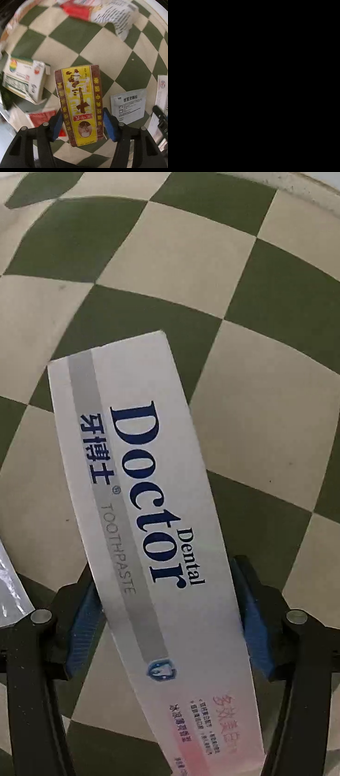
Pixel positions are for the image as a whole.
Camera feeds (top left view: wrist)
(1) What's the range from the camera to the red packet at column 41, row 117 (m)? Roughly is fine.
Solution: approx. 0.15 m
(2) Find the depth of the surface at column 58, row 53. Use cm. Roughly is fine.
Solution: approx. 15 cm
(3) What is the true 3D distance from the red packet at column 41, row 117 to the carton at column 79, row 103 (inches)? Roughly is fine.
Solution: approx. 5 in
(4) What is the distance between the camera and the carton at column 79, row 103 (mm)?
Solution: approx. 109 mm
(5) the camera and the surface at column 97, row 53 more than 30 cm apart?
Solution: no
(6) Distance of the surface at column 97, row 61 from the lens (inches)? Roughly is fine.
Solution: approx. 6 in
